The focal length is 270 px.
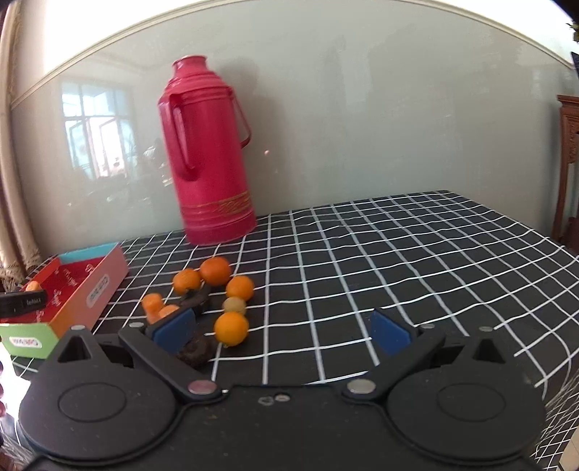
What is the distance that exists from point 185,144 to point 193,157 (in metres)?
0.027

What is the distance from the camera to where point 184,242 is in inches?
20.60

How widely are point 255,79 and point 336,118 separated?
20.1 centimetres

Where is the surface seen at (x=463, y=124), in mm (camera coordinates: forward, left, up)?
(546, -482, 325)

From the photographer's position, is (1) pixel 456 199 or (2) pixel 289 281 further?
(1) pixel 456 199

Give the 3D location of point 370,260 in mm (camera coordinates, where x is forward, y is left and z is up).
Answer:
(354, -119, -19)

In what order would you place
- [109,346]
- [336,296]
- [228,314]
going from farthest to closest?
1. [336,296]
2. [228,314]
3. [109,346]

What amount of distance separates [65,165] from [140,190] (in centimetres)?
27.1

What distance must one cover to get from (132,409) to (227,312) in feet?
0.757

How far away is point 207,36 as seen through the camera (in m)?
0.455

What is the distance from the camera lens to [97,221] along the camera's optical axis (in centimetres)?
60.4

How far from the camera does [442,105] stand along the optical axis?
1.737 ft

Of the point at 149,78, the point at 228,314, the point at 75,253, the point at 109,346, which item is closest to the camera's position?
the point at 109,346

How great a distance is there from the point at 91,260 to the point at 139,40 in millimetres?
527

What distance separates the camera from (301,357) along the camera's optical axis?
22.0cm

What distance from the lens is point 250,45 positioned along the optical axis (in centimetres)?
47.2

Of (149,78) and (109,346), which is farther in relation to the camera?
(149,78)

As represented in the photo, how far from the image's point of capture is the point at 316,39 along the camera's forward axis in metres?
0.471

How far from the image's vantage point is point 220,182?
1.503ft

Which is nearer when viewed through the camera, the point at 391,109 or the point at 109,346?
the point at 109,346

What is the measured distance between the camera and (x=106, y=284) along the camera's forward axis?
1.119 ft

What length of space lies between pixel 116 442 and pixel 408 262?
35.7 cm

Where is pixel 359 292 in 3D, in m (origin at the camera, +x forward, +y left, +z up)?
(0.293, -0.087, -0.052)
